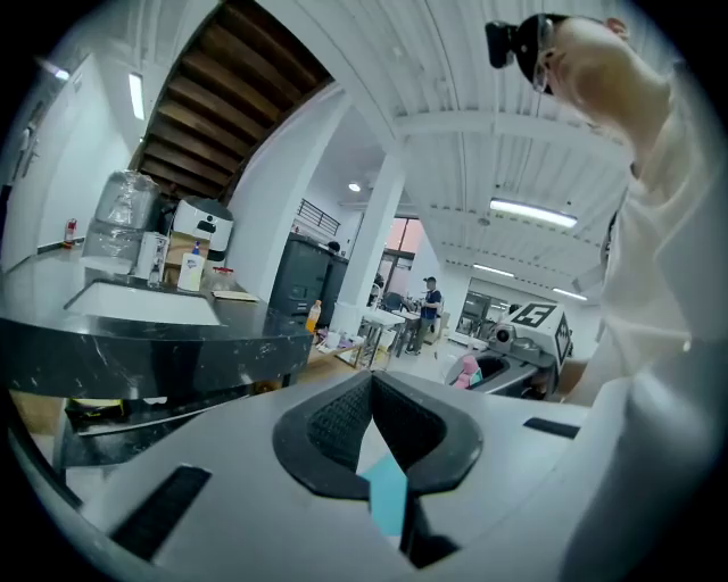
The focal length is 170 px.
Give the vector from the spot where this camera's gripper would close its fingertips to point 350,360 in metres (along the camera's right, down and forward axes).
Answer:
(-0.148, 0.571, 1.341)

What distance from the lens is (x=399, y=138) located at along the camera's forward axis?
1.48m

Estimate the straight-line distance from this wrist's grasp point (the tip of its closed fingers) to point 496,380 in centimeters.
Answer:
14.7

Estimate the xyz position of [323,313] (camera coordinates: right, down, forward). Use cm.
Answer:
(-48.5, 25.7, 189.0)

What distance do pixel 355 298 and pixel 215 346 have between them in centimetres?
138.6

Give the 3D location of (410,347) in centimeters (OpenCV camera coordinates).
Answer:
(90.7, 119.7, 345.2)

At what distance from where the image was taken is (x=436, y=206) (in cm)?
288.7

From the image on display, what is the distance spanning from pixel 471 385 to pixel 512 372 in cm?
5.7

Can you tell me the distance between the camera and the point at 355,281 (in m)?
1.69

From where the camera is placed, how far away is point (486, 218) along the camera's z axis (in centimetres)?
215.7

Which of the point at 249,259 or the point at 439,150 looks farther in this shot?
the point at 439,150

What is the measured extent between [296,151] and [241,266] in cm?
104.9

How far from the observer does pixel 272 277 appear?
1.08m

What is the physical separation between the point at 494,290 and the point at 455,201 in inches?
126.14

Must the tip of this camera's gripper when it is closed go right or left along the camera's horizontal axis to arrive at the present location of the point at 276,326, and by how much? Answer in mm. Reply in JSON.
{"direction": "left", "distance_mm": 311}

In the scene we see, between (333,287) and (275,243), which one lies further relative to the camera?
(333,287)

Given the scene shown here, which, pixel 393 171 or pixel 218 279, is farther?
pixel 393 171

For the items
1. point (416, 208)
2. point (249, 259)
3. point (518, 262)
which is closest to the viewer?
point (249, 259)

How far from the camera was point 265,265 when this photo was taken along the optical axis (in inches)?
40.43

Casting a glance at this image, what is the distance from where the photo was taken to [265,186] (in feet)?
4.17

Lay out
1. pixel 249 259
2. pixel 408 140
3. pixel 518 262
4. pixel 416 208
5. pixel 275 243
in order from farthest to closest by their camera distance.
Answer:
pixel 518 262 → pixel 416 208 → pixel 408 140 → pixel 249 259 → pixel 275 243

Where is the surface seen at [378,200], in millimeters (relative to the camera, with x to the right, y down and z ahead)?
(120, -946, 1687)

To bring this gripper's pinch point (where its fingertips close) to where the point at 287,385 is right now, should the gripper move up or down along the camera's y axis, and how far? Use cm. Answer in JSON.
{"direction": "down", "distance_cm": 30.2}

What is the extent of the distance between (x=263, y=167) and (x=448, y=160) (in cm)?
216.8

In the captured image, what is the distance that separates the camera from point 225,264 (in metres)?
1.45

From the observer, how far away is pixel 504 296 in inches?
164.44

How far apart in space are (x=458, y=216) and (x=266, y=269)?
126.75 inches
